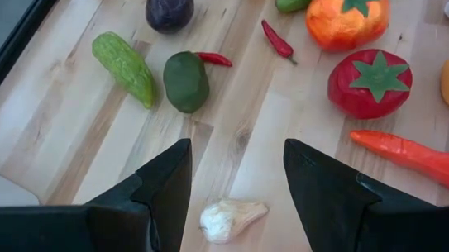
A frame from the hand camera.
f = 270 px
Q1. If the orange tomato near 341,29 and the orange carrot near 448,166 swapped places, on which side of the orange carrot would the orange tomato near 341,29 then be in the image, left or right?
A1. Right.

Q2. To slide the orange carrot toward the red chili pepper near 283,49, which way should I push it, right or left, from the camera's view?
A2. Left.

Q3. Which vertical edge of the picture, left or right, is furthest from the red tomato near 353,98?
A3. Left.

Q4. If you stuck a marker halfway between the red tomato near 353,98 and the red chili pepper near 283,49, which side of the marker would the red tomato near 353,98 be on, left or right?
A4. Right.

